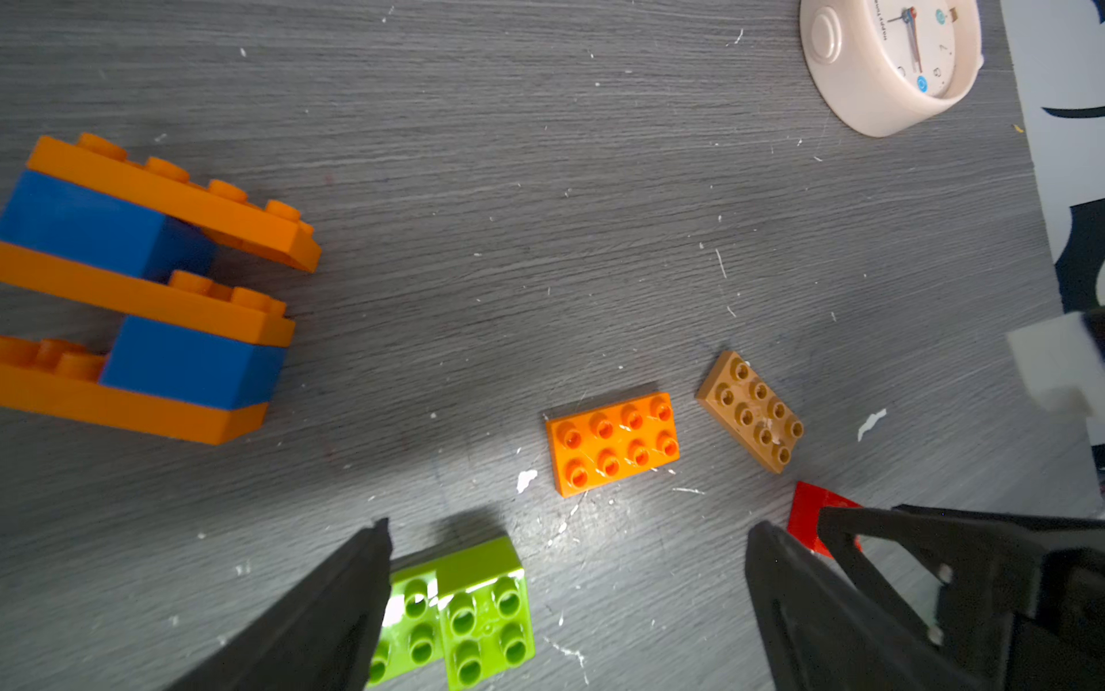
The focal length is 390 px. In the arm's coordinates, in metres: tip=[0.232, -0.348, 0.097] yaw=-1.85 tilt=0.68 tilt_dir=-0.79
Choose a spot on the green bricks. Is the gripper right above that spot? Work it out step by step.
Green bricks: pixel (467, 611)
Going straight down, the gripper lands at: (492, 478)
Error right in the picture: about -0.015 m
Error up in the picture: about -0.035 m
Picture right, in the arm's axes = (cos(yaw), sin(yaw)) = (cos(-1.85), sin(-1.85)) = (-0.276, -0.961)
Picture up, in the arm's axes = (-sin(yaw), cos(yaw)) = (0.961, -0.276)
Move = error right * picture right + error up * picture up = -0.015 * (-0.276, -0.961) + (-0.035) * (0.961, -0.276) = (-0.029, 0.024) m
Target = tip + move = (0.232, -0.348) + (-0.029, 0.024) = (0.203, -0.324) m
Length of the move = sqrt((-0.029)^2 + 0.024^2) = 0.038 m
Lined up (within 0.02 m)? 0.038 >= 0.02, so no
